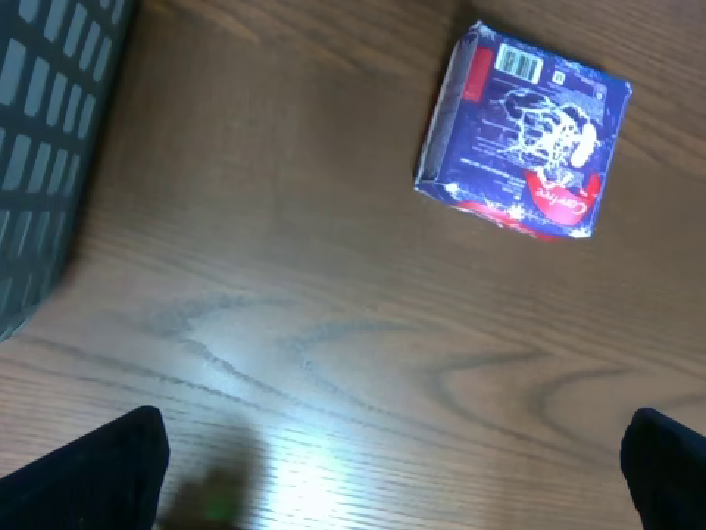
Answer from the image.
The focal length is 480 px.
Pushing the purple packet seen at column 525, row 131 from its left side in the image, would it travel toward the middle or the edge of the photo?
1: the edge 2: the middle
-> 1: the edge
A gripper heading camera-right to come level with the purple packet seen at column 525, row 131 halts here. Which error is this, overshot or stopped short?
1: overshot 2: stopped short
-> 2: stopped short
